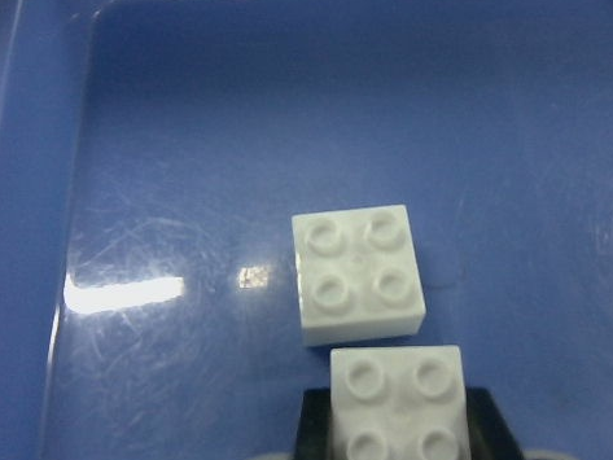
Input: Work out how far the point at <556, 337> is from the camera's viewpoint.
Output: approx. 16.8 centimeters
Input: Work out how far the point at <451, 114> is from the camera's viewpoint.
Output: approx. 20.3 centimeters
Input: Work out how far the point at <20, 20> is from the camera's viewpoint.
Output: approx. 18.9 centimeters
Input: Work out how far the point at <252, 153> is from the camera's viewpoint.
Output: approx. 19.9 centimeters
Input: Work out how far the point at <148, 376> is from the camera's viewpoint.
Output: approx. 16.9 centimeters
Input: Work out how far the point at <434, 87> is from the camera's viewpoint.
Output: approx. 20.8 centimeters
